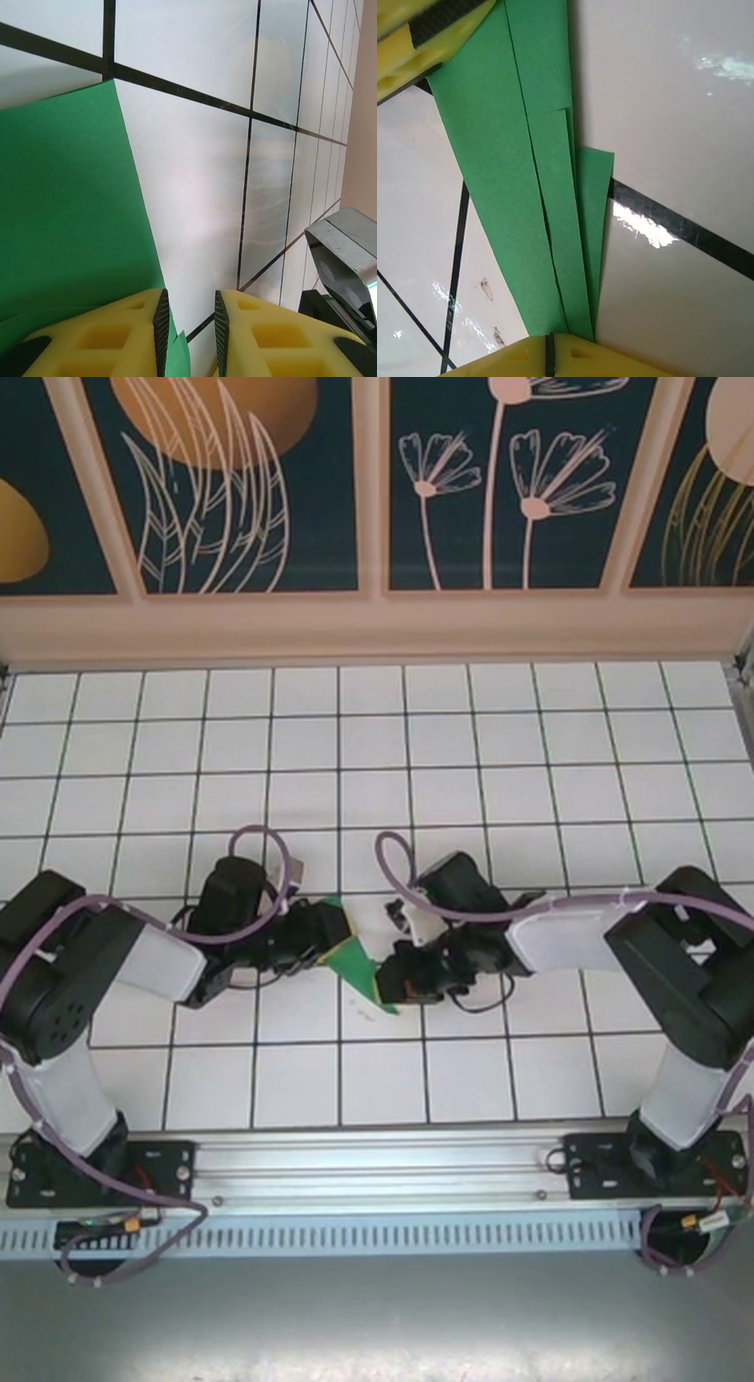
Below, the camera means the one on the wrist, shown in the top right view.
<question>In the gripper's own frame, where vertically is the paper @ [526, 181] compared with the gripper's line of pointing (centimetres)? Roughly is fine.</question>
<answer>up 4</answer>
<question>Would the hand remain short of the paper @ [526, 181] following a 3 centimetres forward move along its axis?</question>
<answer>Nope.</answer>
